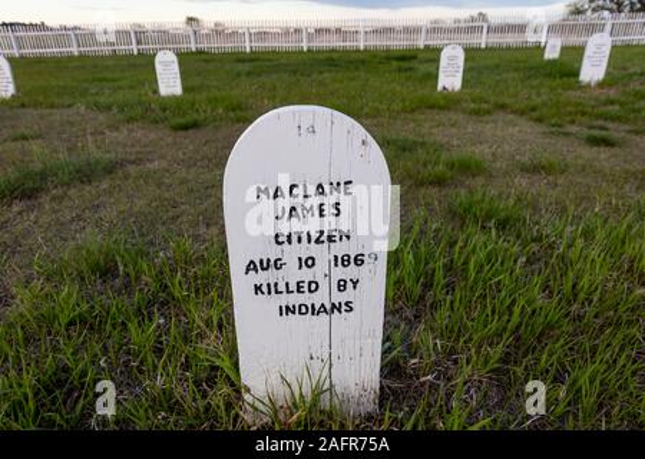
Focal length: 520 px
Input: The spot at pixel (341, 247): more than 0.8 m from the lens or not? True or false?
Output: true
Input: Please report how much more distance separates the camera from the spot at pixel (201, 330) than from the spot at pixel (323, 181). Answer in a sentence.
Output: My estimate is 0.394 m.
Input: Say the depth of the white wooden grave marker at pixel (307, 258). Answer in a sentence.
Output: Its depth is about 1.093 m.
Input: Depth estimate for the spot at pixel (271, 197), please. Tell me briefly.
Output: Approximately 1.031 m.
